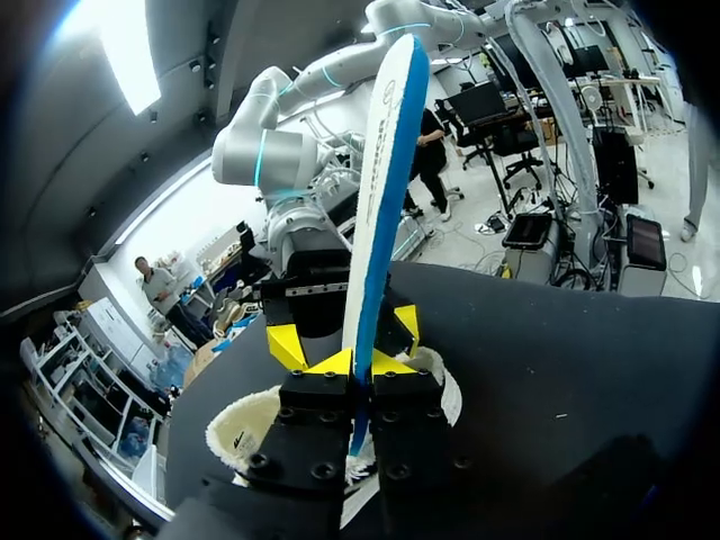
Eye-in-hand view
Estimate the true distance between the shoe at (254, 422) and the insole at (383, 191).
Answer: Taking depth into account, the shoe at (254, 422) and the insole at (383, 191) are 0.16 m apart.
Estimate the camera's range to the shoe at (254, 422).
Answer: The shoe at (254, 422) has a depth from the camera of 0.12 m.
Work out how far the insole at (383, 191) is from the camera's viewpoint.
Answer: The depth of the insole at (383, 191) is 0.07 m.
